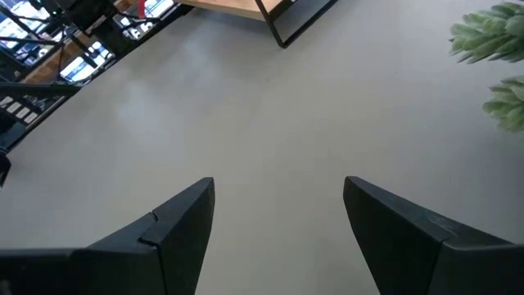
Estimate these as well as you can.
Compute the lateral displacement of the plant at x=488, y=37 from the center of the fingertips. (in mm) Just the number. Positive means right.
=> 62
